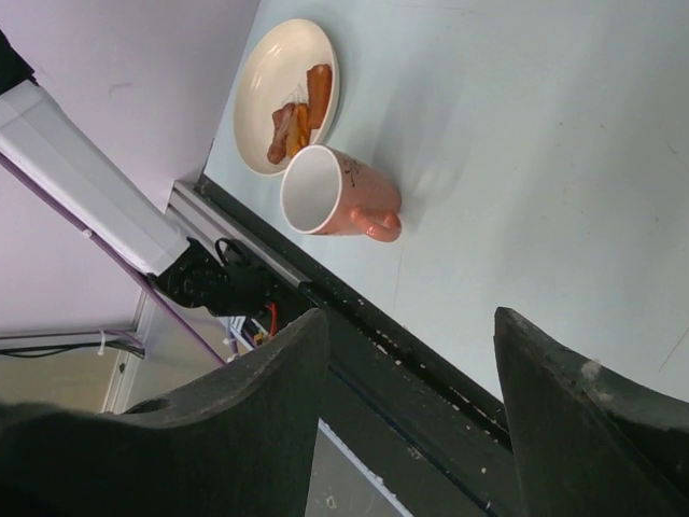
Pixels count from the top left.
required jaw opening for the mug at (340, 199)	71 millimetres.
3D distance between the plate at (293, 47) and the mug at (340, 199)	313 millimetres.
the mug at (340, 199) long side	118 millimetres.
